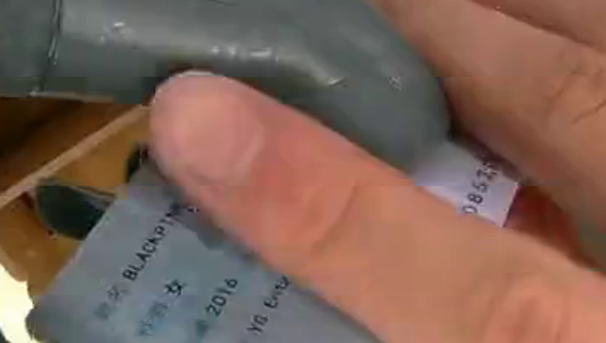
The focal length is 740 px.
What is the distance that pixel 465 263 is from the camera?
0.289ft

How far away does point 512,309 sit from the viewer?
0.280 feet

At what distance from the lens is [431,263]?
8.9cm

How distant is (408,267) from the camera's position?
89 mm

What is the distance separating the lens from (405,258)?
0.09 m
